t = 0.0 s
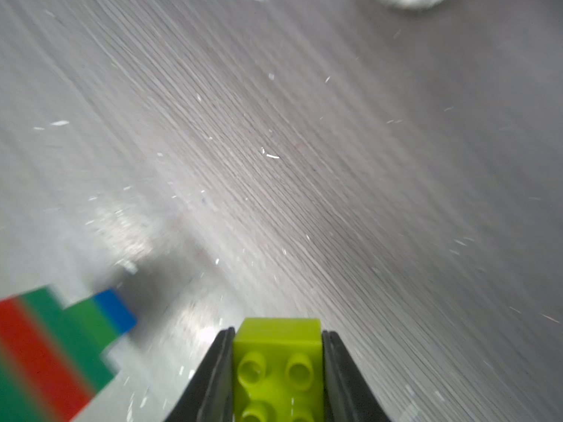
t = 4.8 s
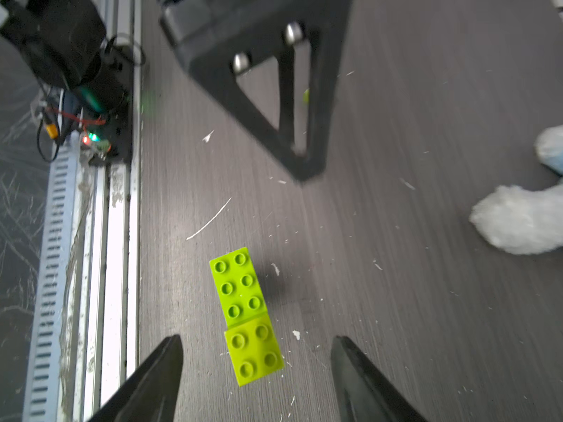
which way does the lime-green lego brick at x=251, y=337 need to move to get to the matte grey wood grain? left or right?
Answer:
right
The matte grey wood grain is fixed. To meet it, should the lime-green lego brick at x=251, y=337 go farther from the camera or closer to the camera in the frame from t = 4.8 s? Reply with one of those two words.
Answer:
farther
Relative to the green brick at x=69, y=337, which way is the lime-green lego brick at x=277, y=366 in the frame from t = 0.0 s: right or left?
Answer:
right
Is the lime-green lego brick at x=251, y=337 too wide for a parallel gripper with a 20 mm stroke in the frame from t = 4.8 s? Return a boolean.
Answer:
true
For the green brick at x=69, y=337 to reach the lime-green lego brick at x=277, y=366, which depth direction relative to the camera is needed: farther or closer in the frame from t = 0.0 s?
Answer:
closer
